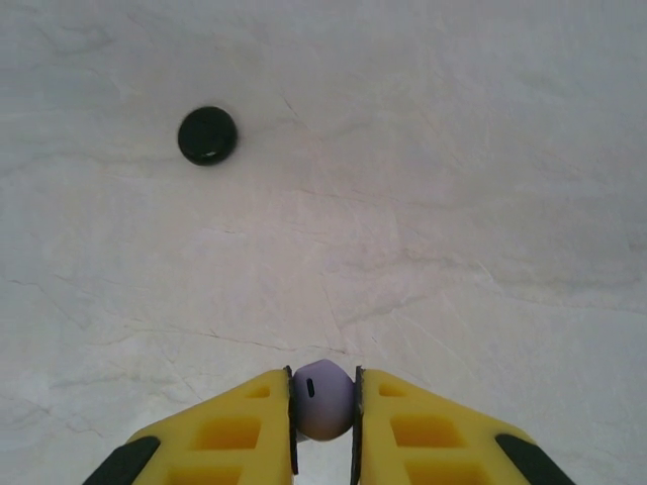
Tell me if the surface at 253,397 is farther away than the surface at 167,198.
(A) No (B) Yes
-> (A)
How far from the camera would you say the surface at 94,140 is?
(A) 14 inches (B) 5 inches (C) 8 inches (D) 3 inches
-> (A)
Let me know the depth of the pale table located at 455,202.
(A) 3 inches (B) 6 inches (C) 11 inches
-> (C)
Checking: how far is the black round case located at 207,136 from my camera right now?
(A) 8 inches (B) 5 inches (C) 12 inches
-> (C)
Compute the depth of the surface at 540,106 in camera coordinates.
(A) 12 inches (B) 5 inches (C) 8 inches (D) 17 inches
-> (A)
